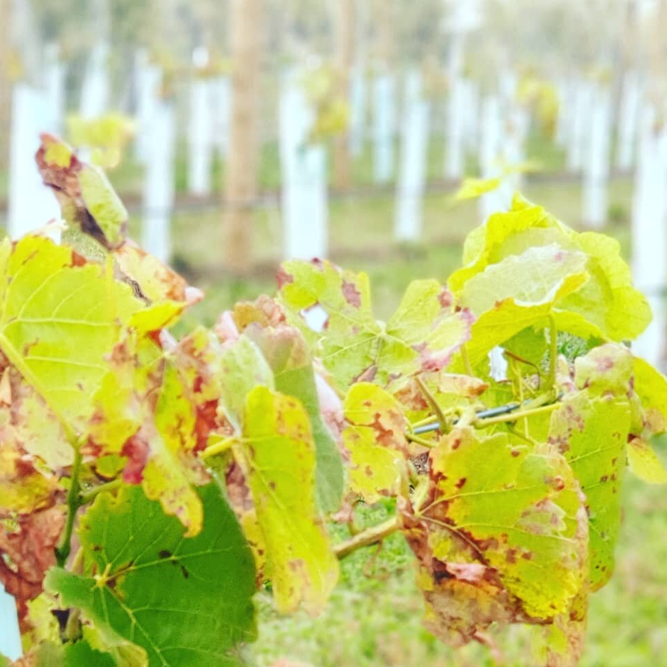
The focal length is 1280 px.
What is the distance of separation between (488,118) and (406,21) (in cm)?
939

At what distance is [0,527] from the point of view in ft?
1.47

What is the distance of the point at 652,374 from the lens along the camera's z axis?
0.62 metres

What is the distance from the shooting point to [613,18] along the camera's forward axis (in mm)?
20519

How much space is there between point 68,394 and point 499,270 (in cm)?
21

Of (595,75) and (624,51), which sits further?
(624,51)

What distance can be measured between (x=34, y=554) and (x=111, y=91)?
12598 millimetres

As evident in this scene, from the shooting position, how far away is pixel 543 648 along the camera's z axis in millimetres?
569

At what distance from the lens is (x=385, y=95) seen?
1244 cm

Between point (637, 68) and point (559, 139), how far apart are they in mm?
4447

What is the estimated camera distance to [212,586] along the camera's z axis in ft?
1.48

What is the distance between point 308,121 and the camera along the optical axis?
5.48 m

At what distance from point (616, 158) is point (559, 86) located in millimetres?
5191

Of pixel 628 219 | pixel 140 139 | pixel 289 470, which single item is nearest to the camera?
pixel 289 470

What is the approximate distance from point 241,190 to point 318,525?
5136 millimetres

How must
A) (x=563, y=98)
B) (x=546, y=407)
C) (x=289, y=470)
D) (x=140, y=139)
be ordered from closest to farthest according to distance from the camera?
1. (x=289, y=470)
2. (x=546, y=407)
3. (x=140, y=139)
4. (x=563, y=98)

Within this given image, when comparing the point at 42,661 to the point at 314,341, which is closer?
the point at 42,661

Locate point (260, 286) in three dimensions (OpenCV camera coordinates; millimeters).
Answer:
(-317, -206, 5553)

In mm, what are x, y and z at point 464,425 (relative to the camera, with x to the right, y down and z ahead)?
(52, 36, 506)

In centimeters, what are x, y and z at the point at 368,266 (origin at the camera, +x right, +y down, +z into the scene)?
(20, -38, 733)

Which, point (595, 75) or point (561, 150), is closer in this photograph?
point (595, 75)

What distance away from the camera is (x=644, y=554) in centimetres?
329

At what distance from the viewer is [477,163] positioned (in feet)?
54.9
